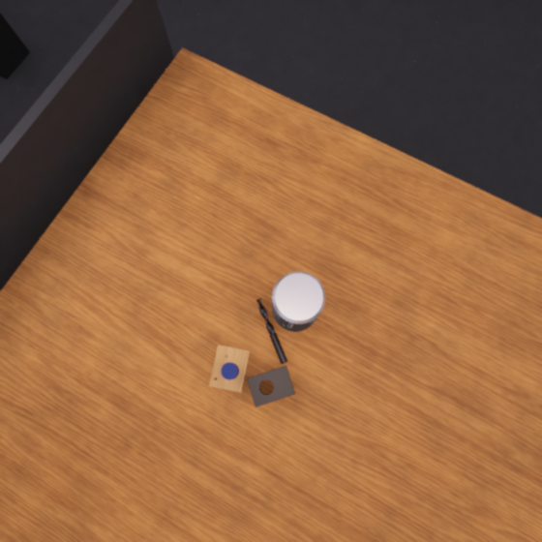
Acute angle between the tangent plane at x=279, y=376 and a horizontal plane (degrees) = 0
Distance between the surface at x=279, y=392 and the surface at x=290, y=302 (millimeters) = 145
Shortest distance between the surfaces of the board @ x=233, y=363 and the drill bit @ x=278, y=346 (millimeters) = 38
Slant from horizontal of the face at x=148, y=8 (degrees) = 90
